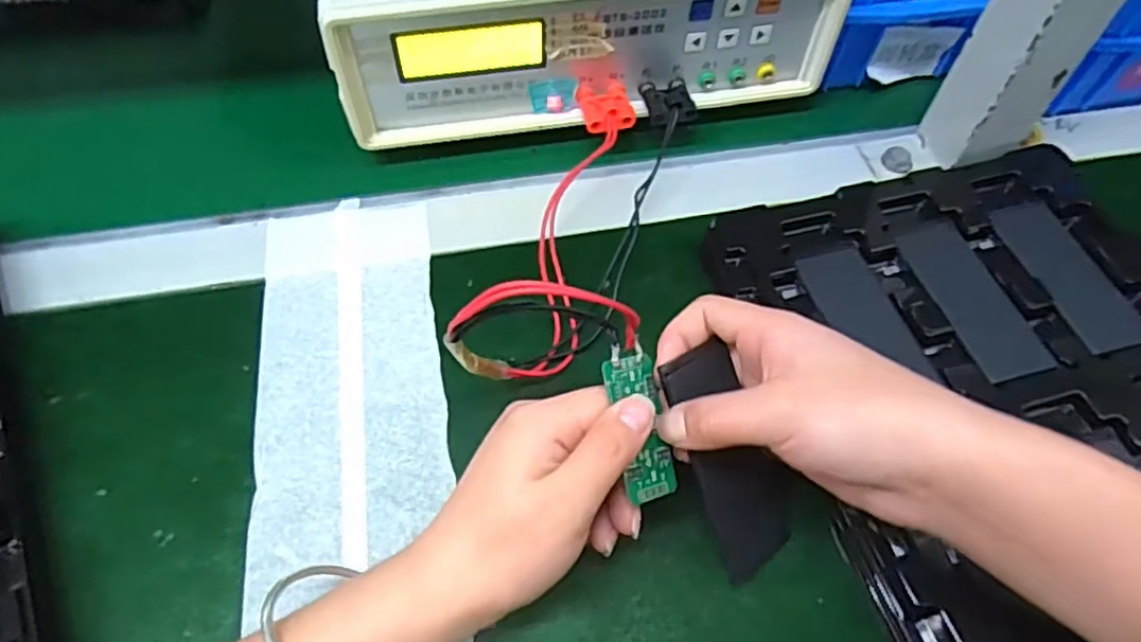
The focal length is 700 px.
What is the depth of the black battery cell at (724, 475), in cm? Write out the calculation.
Opposite edges: (693, 349), (769, 559)
Actual size ≈ 9.5 cm
Size in the image = √((769 - 693)² + (559 - 349)²) = 223 px
Distance = focal length × actual size / size in the image = 700 × 9.5 / 223 = 29.8 cm
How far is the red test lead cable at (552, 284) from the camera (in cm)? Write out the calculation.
Opposite edges: (623, 86), (468, 372)
Actual size ≈ 16.5 cm
Size in the image = √((623 - 468)² + (372 - 86)²) = 325 px
Distance = focal length × actual size / size in the image = 700 × 16.5 / 325 = 35.5 cm
